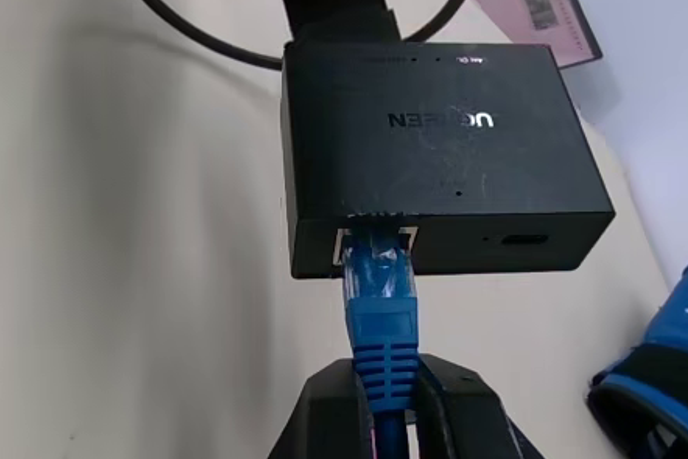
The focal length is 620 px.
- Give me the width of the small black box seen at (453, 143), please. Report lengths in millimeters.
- 56 millimeters
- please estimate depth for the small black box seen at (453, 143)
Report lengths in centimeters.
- 11.1 centimeters
